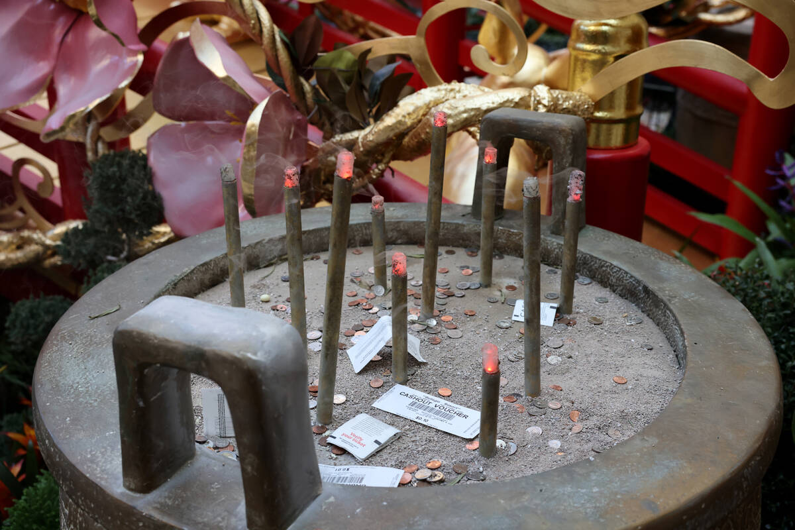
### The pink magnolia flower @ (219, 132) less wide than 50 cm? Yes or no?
yes

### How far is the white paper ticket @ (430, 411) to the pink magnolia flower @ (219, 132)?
99.7 cm

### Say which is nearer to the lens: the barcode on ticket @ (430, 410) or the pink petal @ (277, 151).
the barcode on ticket

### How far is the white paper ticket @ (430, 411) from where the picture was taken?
174.3 cm

